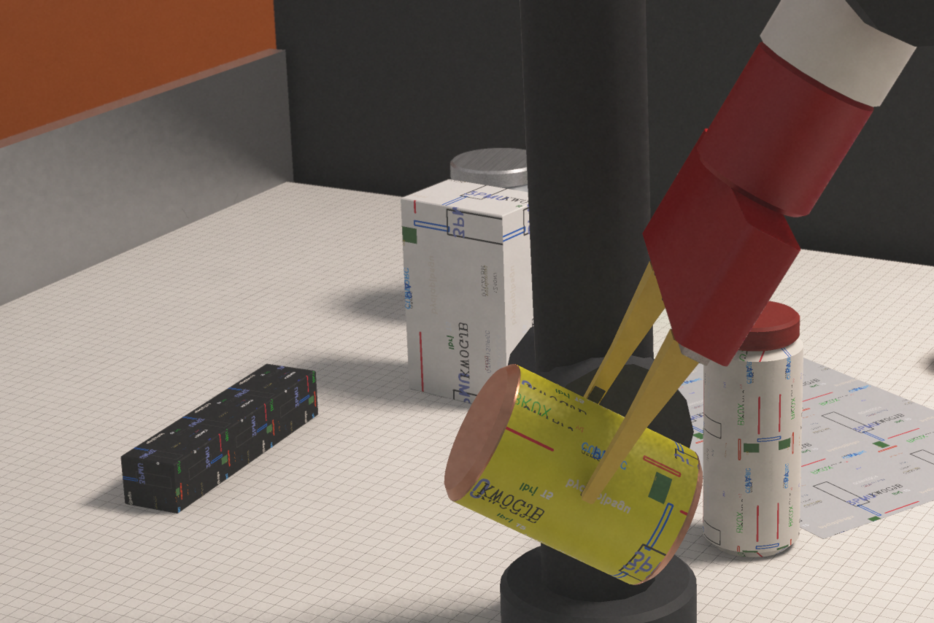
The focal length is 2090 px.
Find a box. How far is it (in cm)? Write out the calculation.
Location: (218, 438)
Edges: (200, 405), (240, 469)
Size in pixels = √((240 − 200)² + (469 − 405)²) = 75 px
Actual size ≈ 5.5 cm
Distance = focal length × actual size ÷ size in pixels = 2090 × 5.5 ÷ 75 = 153.3 cm
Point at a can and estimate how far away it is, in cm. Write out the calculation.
Location: (548, 467)
Edges: (462, 422), (688, 528)
Size in pixels = √((688 − 462)² + (528 − 422)²) = 250 px
Actual size ≈ 12.5 cm
Distance = focal length × actual size ÷ size in pixels = 2090 × 12.5 ÷ 250 = 104.5 cm
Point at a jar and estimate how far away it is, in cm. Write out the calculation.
Location: (755, 440)
Edges: (704, 428), (801, 429)
Size in pixels = √((801 − 704)² + (429 − 428)²) = 97 px
Actual size ≈ 5.9 cm
Distance = focal length × actual size ÷ size in pixels = 2090 × 5.9 ÷ 97 = 127.1 cm
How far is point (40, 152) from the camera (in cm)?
183.0
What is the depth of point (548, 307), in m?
1.128
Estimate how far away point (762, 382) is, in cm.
125.5
